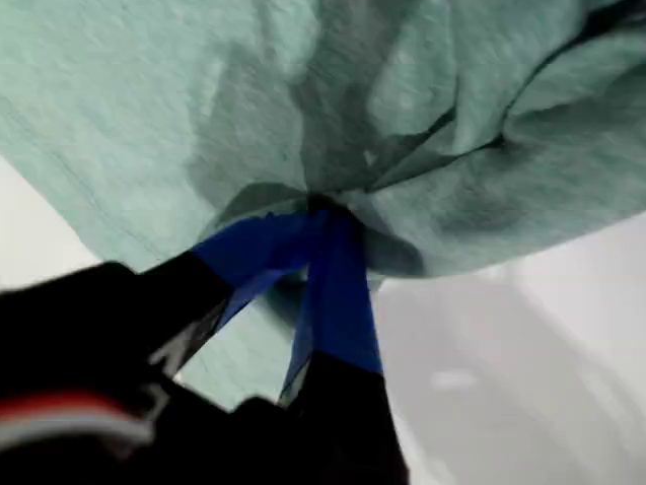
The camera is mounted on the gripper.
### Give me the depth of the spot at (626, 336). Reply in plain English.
The camera depth at the spot at (626, 336) is 131 mm.

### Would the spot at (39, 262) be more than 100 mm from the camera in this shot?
yes

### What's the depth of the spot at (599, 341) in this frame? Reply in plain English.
The estimated depth of the spot at (599, 341) from the camera is 135 mm.

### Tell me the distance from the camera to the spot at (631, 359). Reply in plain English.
The estimated depth of the spot at (631, 359) from the camera is 134 mm.

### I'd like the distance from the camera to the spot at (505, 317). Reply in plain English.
The camera sees the spot at (505, 317) at a depth of 142 mm.

